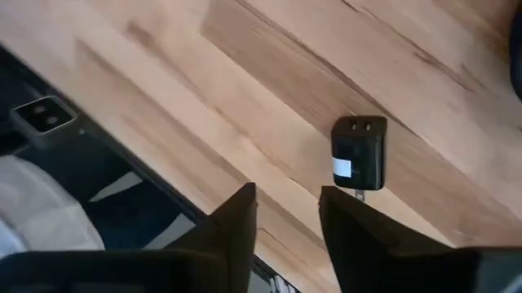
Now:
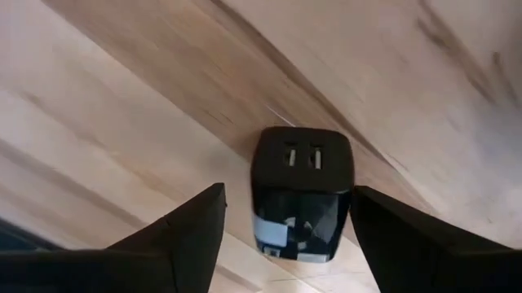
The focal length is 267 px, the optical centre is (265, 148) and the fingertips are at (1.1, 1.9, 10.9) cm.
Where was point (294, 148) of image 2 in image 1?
[355, 124]
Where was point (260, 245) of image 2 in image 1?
[336, 179]
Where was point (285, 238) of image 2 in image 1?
[349, 171]
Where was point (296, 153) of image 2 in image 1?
[356, 126]
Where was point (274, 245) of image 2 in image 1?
[344, 176]
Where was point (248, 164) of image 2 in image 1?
[328, 142]
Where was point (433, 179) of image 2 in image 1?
[450, 145]
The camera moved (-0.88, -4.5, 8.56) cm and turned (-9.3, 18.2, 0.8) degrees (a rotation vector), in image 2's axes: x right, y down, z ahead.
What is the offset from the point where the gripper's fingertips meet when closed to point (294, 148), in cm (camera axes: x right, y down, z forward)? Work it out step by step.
In image 1: (355, 124)
Lens distortion: small
With the camera's turn undone = (355, 124) rotated by (9.3, -18.2, -0.8) degrees = (267, 81)
Disparity in y = 81 − 148 = -67 px
Pixels from centre = 81 − 148 = -67 px
Depth = (focal length × move down − pixels from centre × move ahead) ÷ disparity = (267 × (-4.5) − (-67) × 8.56) ÷ (-67) = (-1201.5 − (-573.52)) ÷ (-67) = -627.98 ÷ (-67) = 9.4 cm
Right of the camera = (x − centre x) × depth ÷ focal length = (294 − 265) × 9.4 ÷ 267 = 1.0 cm
Down from the camera = (y − centre y) × depth ÷ focal length = (148 − 148) × 9.4 ÷ 267 = 0.0 cm
Offset = (right, down, depth) − fingertips = (1.0, 0.0, 9.4) − (1.1, 1.9, 10.9) = (-0.1, -1.9, -1.5) cm
Between the fingers? no
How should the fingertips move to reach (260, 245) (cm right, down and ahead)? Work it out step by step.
In image 1: (336, 179)
Lens distortion: small
With the camera's turn undone = (336, 179) rotated by (9.3, -18.2, -0.8) degrees = (249, 134)
Disparity in y = 134 − 245 = -111 px
Pixels from centre = 134 − 148 = -14 px
Depth = (focal length × move down − pixels from centre × move ahead) ÷ disparity = (267 × (-4.5) − (-14) × 8.56) ÷ (-111) = (-1201.5 − (-119.84)) ÷ (-111) = -1081.66 ÷ (-111) = 9.7 cm
Right of the camera = (x − centre x) × depth ÷ focal length = (260 − 265) × 9.7 ÷ 267 = -0.2 cm
Down from the camera = (y − centre y) × depth ÷ focal length = (245 − 148) × 9.7 ÷ 267 = 3.5 cm
Offset = (right, down, depth) − fingertips = (-0.2, 3.5, 9.7) − (1.1, 1.9, 10.9) = (-1.3, 1.6, -1.2) cm
Between the fingers? maybe
